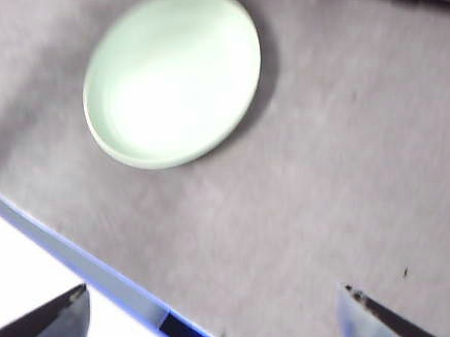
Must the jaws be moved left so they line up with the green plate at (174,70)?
Yes.
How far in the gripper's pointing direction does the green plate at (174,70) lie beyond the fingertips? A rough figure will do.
0.41 m.
